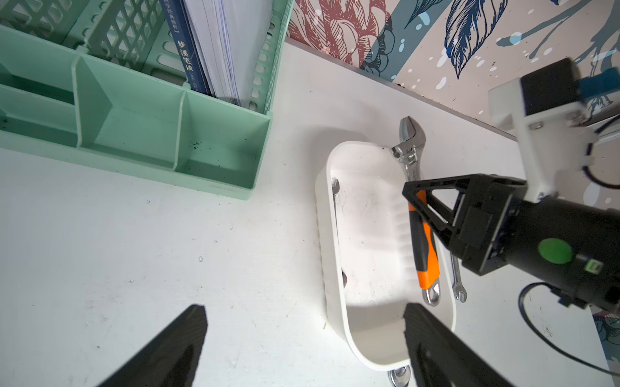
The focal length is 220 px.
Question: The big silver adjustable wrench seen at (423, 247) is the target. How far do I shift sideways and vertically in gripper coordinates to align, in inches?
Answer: It's 5.0 in right and 2.8 in down.

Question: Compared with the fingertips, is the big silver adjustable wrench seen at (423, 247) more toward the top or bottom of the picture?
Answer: The big silver adjustable wrench seen at (423, 247) is nearer the top of the picture than the fingertips.

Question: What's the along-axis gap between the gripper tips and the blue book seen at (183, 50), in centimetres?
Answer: Approx. 13.9 cm.

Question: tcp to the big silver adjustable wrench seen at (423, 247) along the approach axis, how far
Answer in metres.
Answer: About 0.121 m along the axis.

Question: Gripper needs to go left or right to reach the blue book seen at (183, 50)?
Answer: Left, that's it.

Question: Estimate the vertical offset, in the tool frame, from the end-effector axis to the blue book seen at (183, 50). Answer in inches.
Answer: You'd move 4.0 in up.

